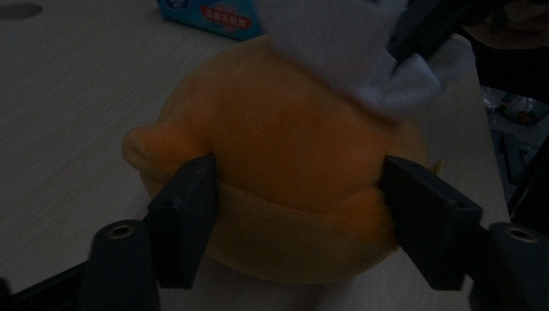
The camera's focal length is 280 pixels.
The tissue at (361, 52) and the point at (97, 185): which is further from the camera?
the point at (97, 185)

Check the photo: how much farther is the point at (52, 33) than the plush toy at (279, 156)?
roughly 20.9 centimetres

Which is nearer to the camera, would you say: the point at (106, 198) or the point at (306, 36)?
the point at (306, 36)

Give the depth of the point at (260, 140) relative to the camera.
roughly 8.7 centimetres

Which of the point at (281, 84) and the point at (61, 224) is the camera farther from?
the point at (61, 224)

